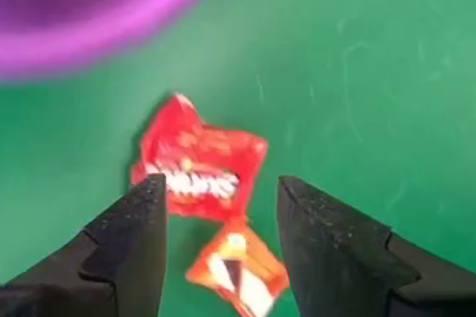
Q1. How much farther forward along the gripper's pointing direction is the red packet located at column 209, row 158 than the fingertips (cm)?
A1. Estimated 14.7 cm.

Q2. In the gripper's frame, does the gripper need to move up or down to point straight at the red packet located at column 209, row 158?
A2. The gripper should go down.

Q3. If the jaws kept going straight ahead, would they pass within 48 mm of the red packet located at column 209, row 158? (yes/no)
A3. No

